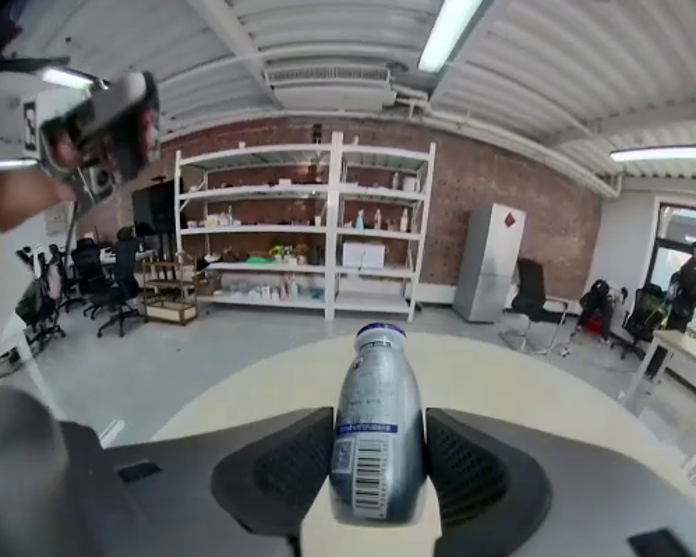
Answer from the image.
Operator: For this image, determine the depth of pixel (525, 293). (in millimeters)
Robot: 1989 mm
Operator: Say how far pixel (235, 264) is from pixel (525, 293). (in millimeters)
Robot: 3646 mm
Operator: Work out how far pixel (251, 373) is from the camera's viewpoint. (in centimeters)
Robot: 41.9 cm
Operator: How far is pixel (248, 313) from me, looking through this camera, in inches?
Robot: 109.1 in
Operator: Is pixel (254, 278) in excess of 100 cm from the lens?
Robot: yes
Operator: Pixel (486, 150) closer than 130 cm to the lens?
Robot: no
